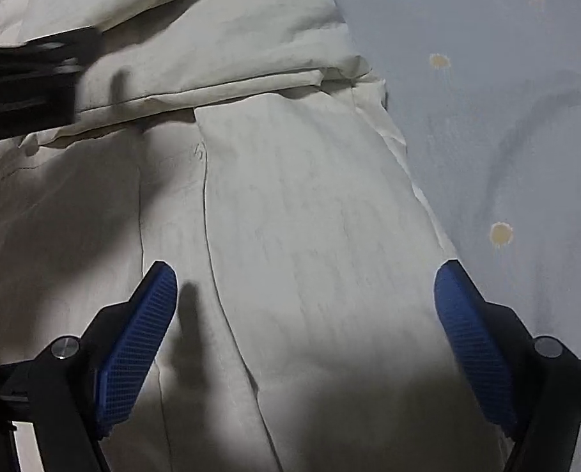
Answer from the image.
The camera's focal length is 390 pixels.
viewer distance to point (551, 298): 15 centimeters
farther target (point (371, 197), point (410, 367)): Point (371, 197)
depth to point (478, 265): 17 centimeters
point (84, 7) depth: 16 centimeters
